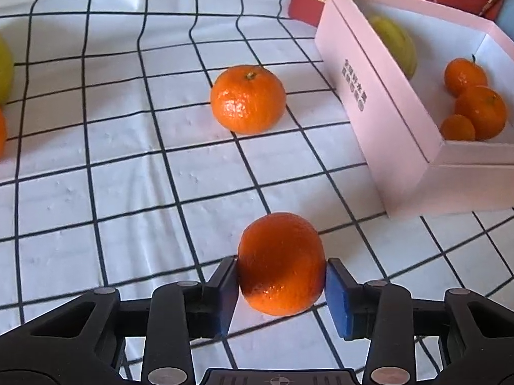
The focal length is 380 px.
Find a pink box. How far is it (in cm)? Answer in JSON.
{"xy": [388, 105], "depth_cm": 22.4}
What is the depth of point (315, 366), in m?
0.161
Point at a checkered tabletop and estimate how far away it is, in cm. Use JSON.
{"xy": [74, 196], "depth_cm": 19.0}
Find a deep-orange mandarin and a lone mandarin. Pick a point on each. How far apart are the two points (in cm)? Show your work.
Deep-orange mandarin: at (280, 261), depth: about 13.0 cm
Lone mandarin: at (248, 98), depth: about 22.0 cm
Difference in the image plane: about 7.7 cm
Depth difference = 22.0 - 13.0 = 9.0 cm
Straight-line distance = sqrt(difference in the image plane^2 + depth difference^2) = sqrt(7.7^2 + 9.0^2) = 11.8 cm
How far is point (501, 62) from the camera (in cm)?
33.8
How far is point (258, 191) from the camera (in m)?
0.219
